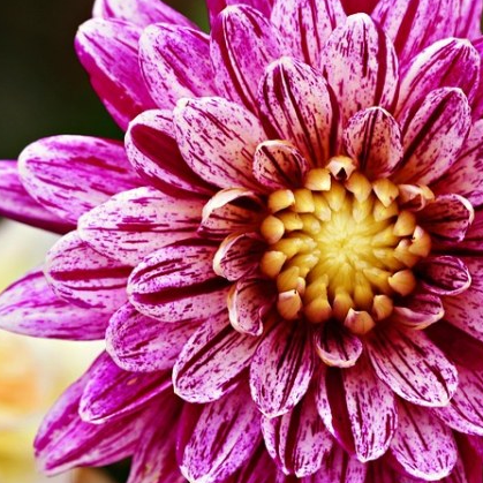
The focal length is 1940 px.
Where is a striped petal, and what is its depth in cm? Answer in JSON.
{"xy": [138, 224], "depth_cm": 27.3}
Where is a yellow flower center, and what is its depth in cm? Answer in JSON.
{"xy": [344, 246], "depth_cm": 28.3}
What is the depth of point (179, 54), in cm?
27.3
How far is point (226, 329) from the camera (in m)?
0.28
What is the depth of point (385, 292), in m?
0.28
